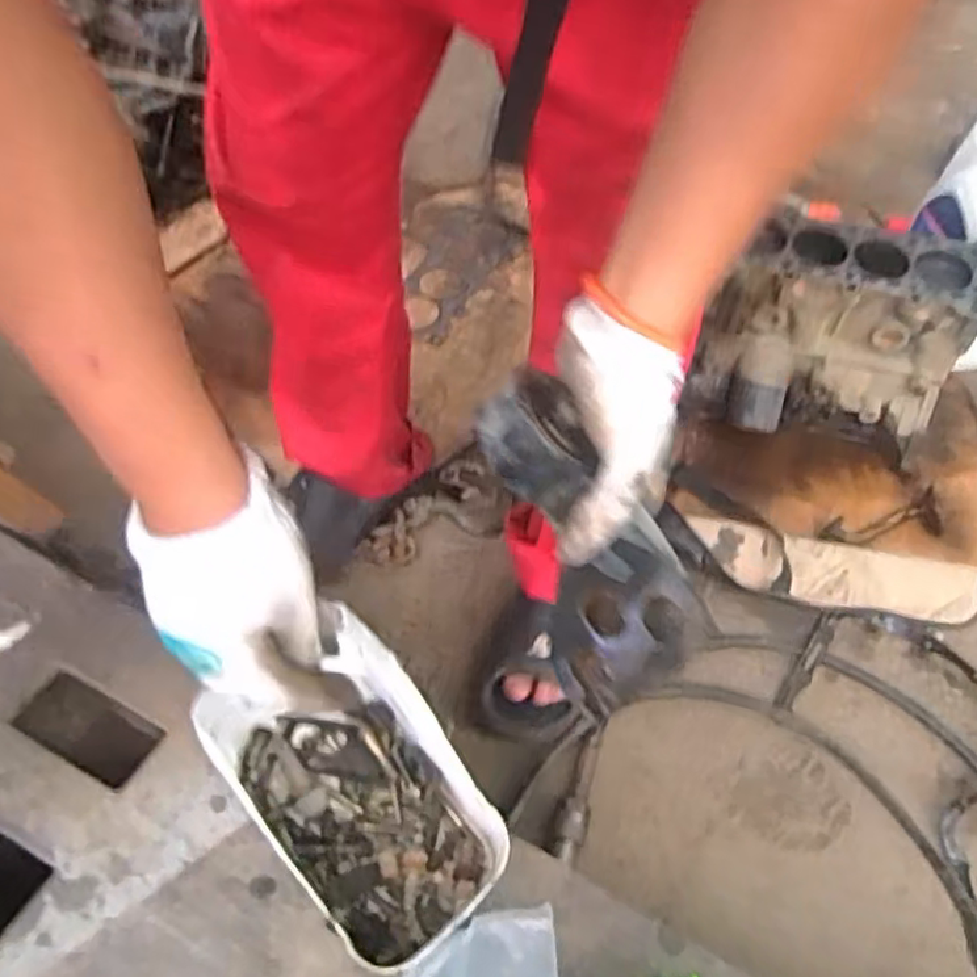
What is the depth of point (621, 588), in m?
0.463
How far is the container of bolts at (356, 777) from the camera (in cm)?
55.9
